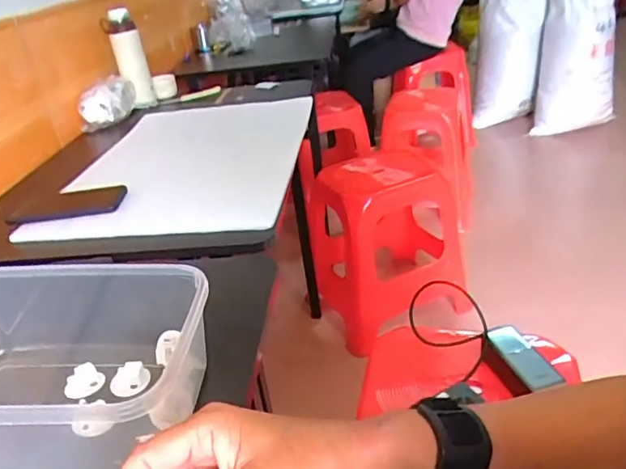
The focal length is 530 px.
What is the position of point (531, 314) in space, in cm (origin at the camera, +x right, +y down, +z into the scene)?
(77.7, 28.7, 191.4)

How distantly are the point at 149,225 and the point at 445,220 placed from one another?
849mm

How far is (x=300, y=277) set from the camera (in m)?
1.696

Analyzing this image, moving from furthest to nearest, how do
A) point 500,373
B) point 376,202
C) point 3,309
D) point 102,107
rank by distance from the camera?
point 376,202, point 102,107, point 500,373, point 3,309

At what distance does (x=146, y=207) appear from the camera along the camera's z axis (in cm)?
143.6

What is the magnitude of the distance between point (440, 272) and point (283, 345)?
50.7 cm

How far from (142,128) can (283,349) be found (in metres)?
0.777

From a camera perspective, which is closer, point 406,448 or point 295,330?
point 406,448

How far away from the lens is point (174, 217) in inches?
58.16

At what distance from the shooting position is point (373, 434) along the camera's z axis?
0.280 meters

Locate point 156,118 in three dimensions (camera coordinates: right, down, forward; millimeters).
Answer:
(-335, -249, 1137)

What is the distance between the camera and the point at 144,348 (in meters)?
0.485

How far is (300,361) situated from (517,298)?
0.844 metres

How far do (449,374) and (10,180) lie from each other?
3.137 ft

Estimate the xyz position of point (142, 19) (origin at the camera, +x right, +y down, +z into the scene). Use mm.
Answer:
(-579, -732, 1805)

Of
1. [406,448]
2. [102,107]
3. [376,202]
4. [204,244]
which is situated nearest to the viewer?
[406,448]

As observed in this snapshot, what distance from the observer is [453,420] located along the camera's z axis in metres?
0.296

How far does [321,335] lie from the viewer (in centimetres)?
163.9

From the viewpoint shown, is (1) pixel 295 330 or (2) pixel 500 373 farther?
(1) pixel 295 330

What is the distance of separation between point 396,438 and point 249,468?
0.257 ft

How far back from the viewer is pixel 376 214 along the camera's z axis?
1.442m

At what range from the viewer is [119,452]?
1.291ft

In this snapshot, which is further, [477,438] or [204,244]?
[204,244]
